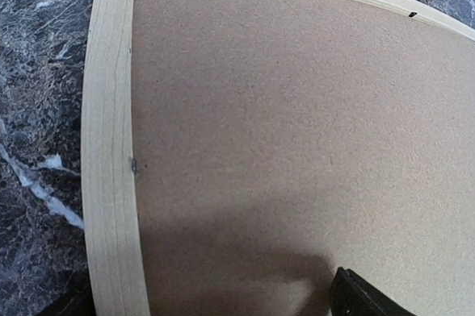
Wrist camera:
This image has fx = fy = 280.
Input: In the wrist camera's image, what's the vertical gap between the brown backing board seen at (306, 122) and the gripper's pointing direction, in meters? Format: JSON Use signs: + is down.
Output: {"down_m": -0.048}
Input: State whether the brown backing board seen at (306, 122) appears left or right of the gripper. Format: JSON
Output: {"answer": "right"}
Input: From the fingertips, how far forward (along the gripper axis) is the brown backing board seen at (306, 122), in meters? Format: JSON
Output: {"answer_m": 0.052}
